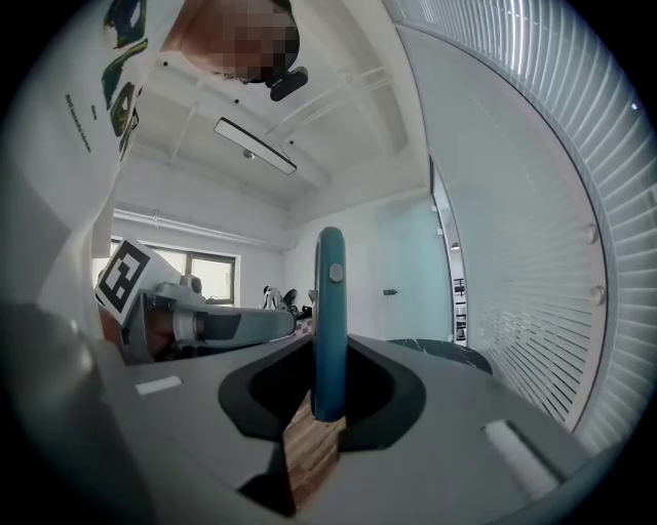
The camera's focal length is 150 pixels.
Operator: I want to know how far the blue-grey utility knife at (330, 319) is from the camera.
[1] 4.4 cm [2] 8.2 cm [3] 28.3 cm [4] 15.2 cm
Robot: [2]
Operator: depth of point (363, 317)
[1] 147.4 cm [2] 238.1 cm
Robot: [2]
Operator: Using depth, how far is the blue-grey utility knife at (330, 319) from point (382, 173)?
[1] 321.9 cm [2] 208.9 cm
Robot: [1]
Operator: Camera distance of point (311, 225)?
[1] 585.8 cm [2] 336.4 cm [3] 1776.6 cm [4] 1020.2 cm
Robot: [2]
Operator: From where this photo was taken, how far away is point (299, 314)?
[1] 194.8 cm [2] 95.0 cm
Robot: [1]
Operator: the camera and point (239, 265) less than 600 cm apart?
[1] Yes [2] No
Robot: [1]
